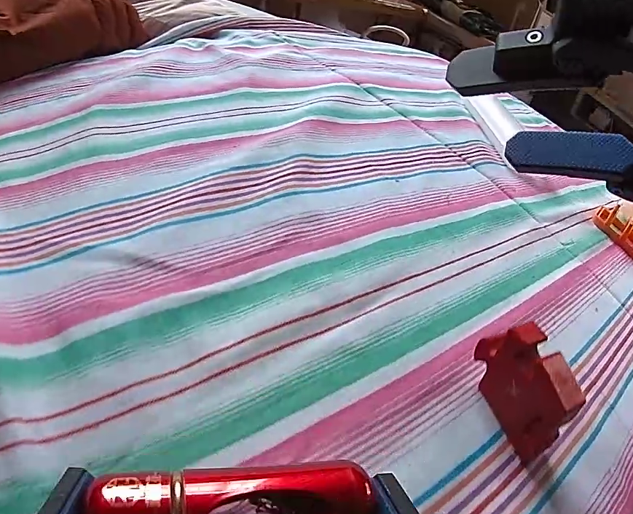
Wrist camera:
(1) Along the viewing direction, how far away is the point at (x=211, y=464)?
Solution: Roughly 11.5 cm.
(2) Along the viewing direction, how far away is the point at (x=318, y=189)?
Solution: Roughly 24.2 cm.
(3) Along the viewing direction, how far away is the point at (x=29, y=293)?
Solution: Roughly 14.4 cm.
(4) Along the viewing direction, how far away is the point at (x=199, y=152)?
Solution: Roughly 24.7 cm.
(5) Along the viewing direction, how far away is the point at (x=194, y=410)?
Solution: Roughly 12.7 cm.
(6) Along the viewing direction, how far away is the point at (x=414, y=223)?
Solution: Roughly 24.1 cm.
